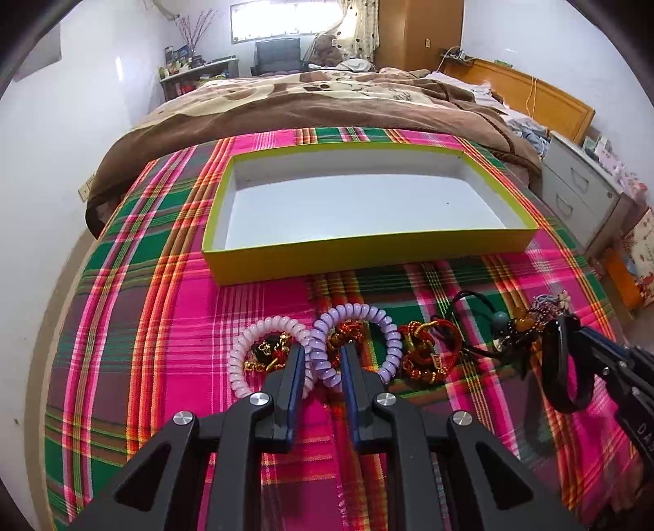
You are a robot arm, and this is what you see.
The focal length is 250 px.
Pixel (504, 430): less than 0.2 meters from camera?
Answer:
Yes
Pixel (424, 239): less than 0.2 meters from camera?
Answer:
Yes
Pixel (383, 195): less than 0.1 meters from camera?
Answer:
No
